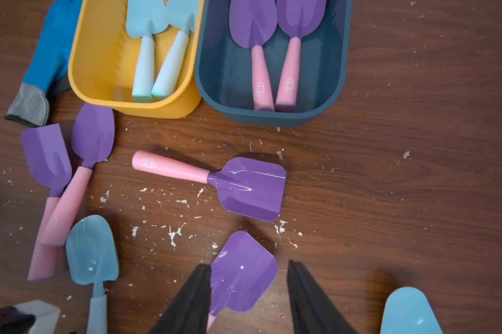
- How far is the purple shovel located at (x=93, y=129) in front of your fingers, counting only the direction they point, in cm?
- 22.7 cm
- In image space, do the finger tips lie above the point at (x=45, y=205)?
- no
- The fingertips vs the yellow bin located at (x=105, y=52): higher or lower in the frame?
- lower
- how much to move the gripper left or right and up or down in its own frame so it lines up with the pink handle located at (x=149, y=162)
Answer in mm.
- left 125 mm, down 20 mm
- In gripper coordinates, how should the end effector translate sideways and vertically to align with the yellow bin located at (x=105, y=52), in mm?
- left 205 mm, up 106 mm
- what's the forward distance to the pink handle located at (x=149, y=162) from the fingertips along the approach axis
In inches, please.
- 6.5 in
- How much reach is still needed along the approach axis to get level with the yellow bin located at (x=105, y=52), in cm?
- 25.6 cm
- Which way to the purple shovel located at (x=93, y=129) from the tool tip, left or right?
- left
